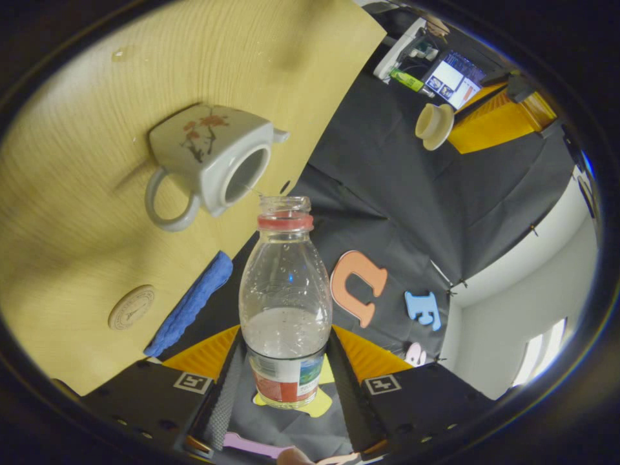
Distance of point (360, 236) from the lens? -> About 93.2 cm.
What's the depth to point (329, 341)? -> About 11.9 cm.
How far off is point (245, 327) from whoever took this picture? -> About 10.6 cm.
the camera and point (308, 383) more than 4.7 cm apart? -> Yes.
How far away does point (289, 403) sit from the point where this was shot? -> About 11.3 cm.
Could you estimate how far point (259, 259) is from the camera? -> About 10.8 cm.
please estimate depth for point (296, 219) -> About 10.6 cm.
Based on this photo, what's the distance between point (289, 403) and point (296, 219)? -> About 15.7 cm.
